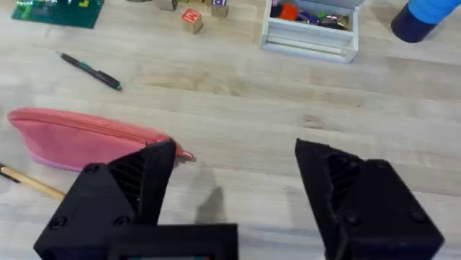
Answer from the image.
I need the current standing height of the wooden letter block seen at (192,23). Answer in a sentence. Its top is 3.0 cm up.
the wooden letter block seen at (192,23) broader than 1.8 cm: yes
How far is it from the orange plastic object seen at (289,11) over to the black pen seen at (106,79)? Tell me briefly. Around 36.5 cm, point to point.
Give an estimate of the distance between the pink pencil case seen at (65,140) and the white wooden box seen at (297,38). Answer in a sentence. It's about 44.1 cm.
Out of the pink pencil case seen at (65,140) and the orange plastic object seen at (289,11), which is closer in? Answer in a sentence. The pink pencil case is closer.
